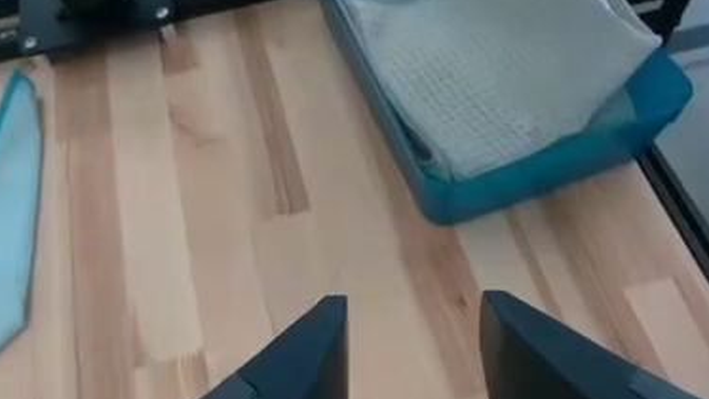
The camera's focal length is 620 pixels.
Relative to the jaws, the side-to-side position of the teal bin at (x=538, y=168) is 105mm right.
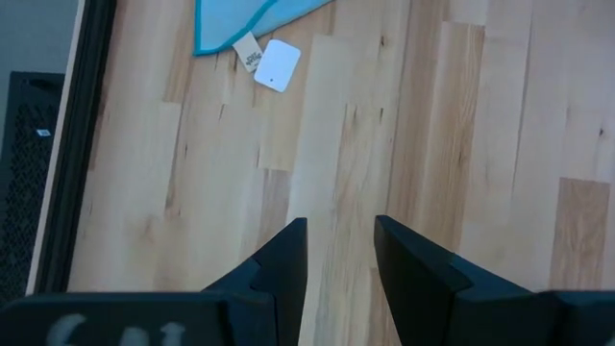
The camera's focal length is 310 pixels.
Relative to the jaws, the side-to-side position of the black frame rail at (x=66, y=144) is 268mm left.
